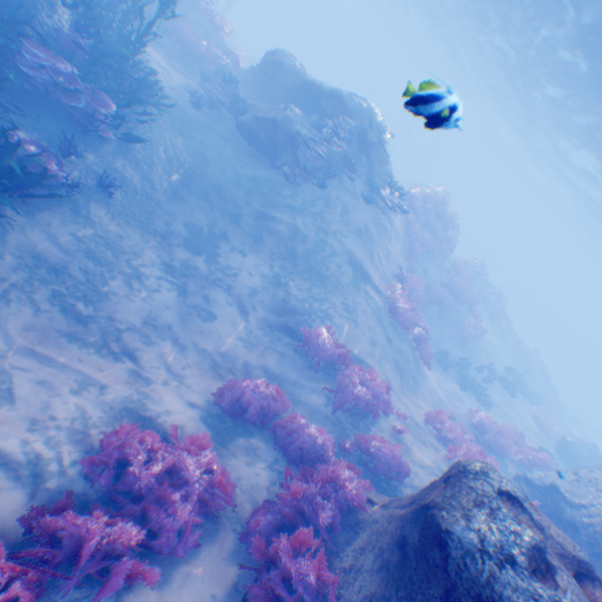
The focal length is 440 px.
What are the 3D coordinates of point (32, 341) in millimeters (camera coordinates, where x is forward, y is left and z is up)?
(7500, 4517, -668)

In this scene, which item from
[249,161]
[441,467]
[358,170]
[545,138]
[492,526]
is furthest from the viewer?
[545,138]

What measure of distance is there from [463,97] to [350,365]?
4562cm

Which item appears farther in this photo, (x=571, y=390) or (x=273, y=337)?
(x=571, y=390)

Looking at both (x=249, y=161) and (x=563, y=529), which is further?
(x=249, y=161)

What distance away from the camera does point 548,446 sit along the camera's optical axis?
2415 cm

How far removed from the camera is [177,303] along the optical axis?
33.2 ft

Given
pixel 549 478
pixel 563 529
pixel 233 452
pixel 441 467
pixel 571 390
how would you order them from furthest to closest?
pixel 571 390, pixel 549 478, pixel 563 529, pixel 441 467, pixel 233 452

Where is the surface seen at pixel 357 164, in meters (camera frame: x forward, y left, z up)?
(16.68, -2.20, 5.30)

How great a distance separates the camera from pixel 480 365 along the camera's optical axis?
2340 centimetres

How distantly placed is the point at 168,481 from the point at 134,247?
5442 millimetres

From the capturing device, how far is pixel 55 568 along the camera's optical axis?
4998 millimetres

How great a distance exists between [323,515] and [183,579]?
84.9 inches

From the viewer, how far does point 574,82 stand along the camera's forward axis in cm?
2149

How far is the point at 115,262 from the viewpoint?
30.9ft

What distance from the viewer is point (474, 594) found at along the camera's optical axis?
474cm

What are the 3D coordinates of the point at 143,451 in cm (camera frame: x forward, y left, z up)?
(662, 234, -224)

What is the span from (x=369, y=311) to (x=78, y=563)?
10586 millimetres

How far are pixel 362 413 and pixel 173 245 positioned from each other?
20.5 feet

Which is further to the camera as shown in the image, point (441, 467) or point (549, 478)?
point (549, 478)

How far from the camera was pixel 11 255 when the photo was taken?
25.2 feet

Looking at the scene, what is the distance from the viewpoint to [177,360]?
9271mm

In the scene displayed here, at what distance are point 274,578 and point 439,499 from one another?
2.46 metres
